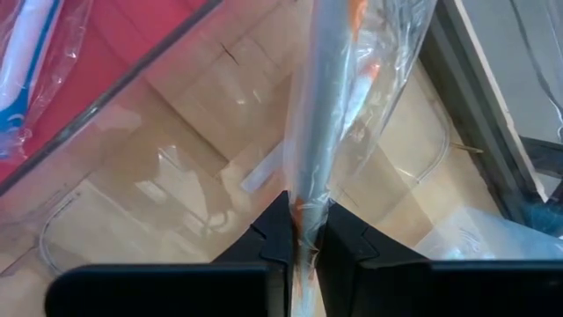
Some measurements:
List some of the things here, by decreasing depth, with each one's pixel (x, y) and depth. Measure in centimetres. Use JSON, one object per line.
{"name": "clear plastic bag", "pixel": [469, 233], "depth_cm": 22.1}
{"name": "clear plastic bin", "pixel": [155, 170], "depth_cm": 14.8}
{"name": "red plastic bin", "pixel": [120, 33], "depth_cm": 12.8}
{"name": "clear plastic bag", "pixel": [40, 40], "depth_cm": 11.4}
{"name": "blue white toothbrush", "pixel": [26, 47], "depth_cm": 11.2}

